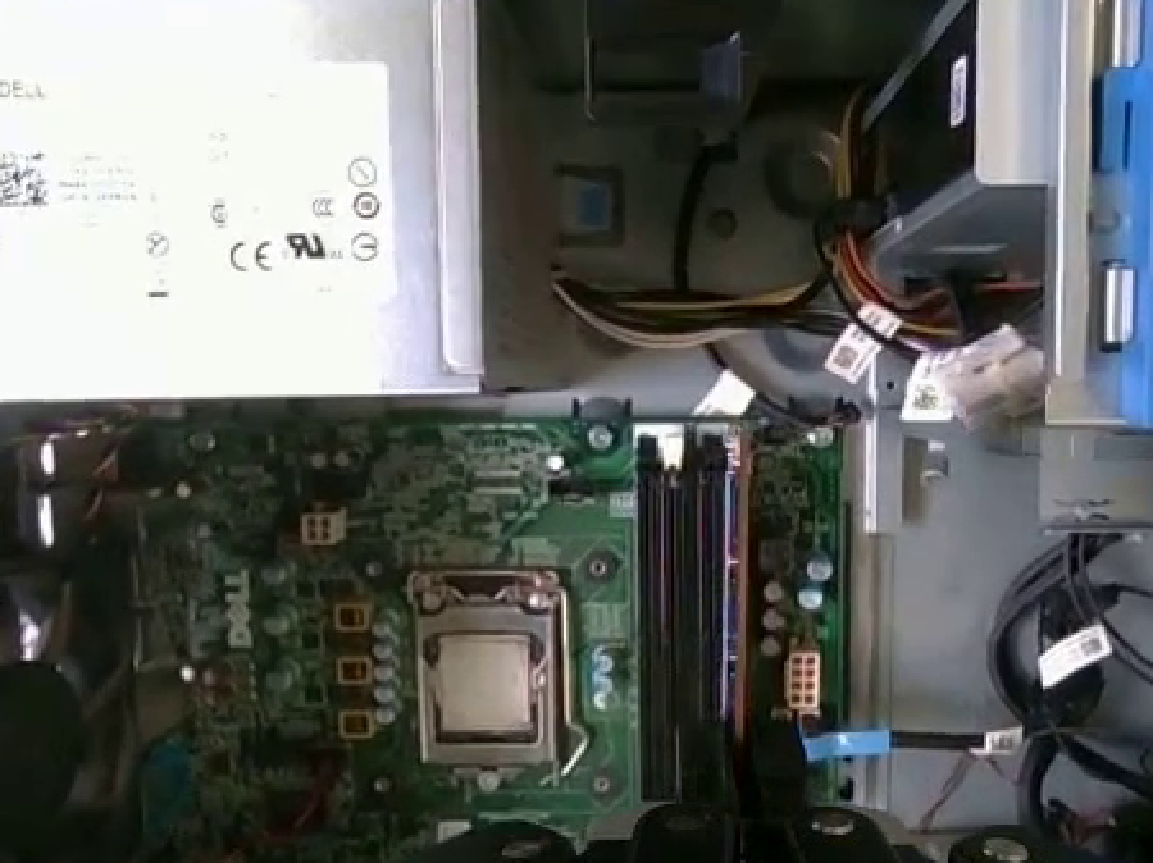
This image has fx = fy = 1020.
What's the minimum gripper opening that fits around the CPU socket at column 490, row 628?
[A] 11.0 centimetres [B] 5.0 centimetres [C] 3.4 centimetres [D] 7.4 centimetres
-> [B] 5.0 centimetres
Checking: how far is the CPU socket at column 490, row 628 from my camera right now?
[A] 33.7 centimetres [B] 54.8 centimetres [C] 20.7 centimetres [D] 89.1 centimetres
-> [A] 33.7 centimetres
